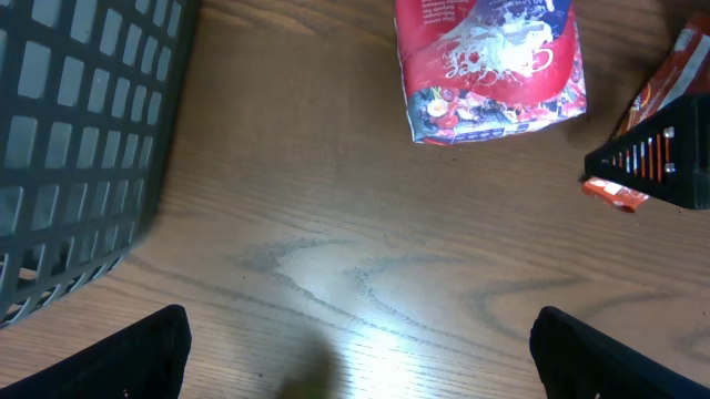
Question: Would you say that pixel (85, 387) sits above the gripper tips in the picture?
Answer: No.

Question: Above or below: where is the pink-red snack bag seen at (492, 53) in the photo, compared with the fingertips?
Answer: In the photo, the pink-red snack bag seen at (492, 53) is above the fingertips.

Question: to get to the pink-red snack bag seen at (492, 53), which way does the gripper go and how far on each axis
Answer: Relative to the gripper's fingertips, the pink-red snack bag seen at (492, 53) is positioned 99 mm right, 53 mm up and 212 mm forward.

